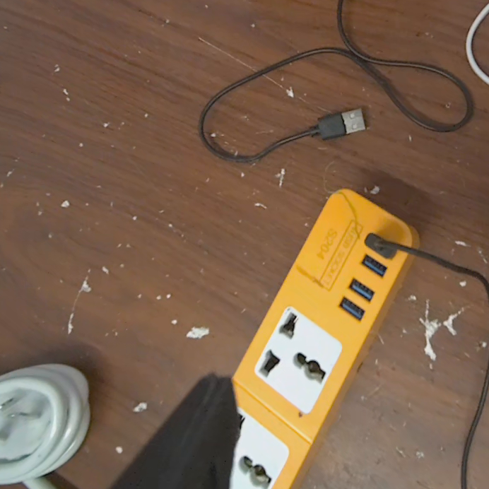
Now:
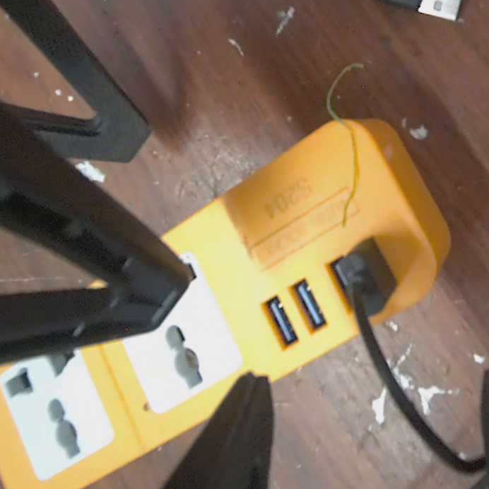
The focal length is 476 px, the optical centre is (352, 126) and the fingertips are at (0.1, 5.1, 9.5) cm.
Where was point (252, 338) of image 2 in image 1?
[341, 328]
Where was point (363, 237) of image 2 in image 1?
[371, 237]
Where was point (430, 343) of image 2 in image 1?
[435, 291]
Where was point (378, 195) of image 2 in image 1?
[369, 214]
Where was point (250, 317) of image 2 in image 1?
[335, 318]
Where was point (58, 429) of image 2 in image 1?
[251, 476]
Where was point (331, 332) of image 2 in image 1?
[379, 294]
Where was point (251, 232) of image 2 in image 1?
[316, 273]
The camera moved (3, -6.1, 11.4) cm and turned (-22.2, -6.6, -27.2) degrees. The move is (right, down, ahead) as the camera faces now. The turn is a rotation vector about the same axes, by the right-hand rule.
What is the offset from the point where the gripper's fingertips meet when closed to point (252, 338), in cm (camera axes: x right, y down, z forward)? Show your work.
Match in image 1: (341, 328)
Lens distortion: small
With the camera's turn undone = (341, 328) rotated by (22.2, 6.6, 27.2) degrees = (351, 126)
Disparity in y = 126 − 338 = -212 px
Pixels from centre = 126 − 126 = 0 px
Depth = (focal length × move down − pixels from centre × move ahead) / disparity = (476 × (-6.1) − 0 × 11.4) / (-212) = (-2903.6 − 0) / (-212) = -2903.6 / (-212) = 13.7 cm
Right of the camera ≈ -2.9 cm
Down from the camera ≈ 5.7 cm
Offset = (right, down, depth) − fingertips = (-2.9, 5.7, 13.7) − (0.1, 5.1, 9.5) = (-3.0, 0.6, 4.2) cm
Between the fingers? no
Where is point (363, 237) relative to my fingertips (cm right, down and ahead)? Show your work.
Match in image 1: (371, 237)
Lens distortion: small
With the camera's turn undone = (371, 237) rotated by (22.2, 6.6, 27.2) degrees = (415, 66)
Disparity in y = 66 − 237 = -171 px
Pixels from centre = 66 − 126 = -60 px
Depth = (focal length × move down − pixels from centre × move ahead) / disparity = (476 × (-6.1) − (-60) × 11.4) / (-171) = (-2903.6 − (-684)) / (-171) = -2219.6 / (-171) = 13.0 cm
Right of the camera ≈ 0.3 cm
Down from the camera ≈ 2.8 cm
Offset = (right, down, depth) − fingertips = (0.3, 2.8, 13.0) − (0.1, 5.1, 9.5) = (0.2, -2.3, 3.5) cm
Between the fingers? no
